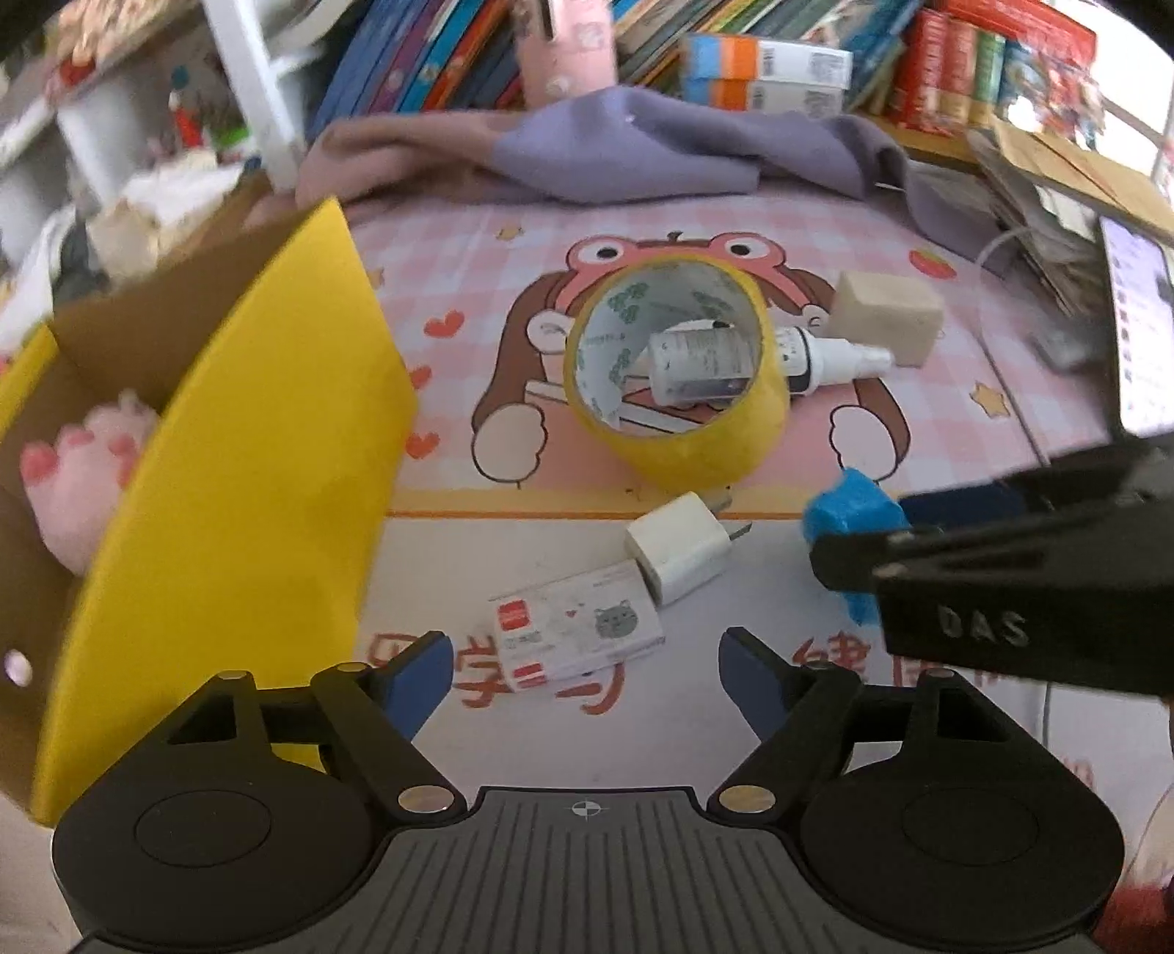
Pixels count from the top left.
Spin the picture half a turn in its own plane. Which side of the beige block at x=888, y=316 is the white charger plug on then, left or right?
right

To slide the yellow tape roll toward the beige block at x=888, y=316, which way should I push it, left or right, from the camera's view?
right

When a scanner sweeps this picture from top to bottom, does it reach the white charger plug earlier than the beige block at x=888, y=316?
no

